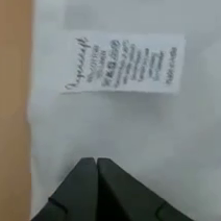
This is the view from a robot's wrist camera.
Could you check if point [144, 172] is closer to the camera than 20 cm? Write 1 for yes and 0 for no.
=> 1
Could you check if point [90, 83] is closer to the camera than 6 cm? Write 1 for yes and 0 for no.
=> 0
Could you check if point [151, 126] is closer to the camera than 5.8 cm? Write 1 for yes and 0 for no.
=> 0
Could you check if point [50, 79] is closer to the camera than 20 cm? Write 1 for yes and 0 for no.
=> 1
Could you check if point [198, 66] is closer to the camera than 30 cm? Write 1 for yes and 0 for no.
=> 1
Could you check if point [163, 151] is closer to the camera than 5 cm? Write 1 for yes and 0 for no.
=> 0
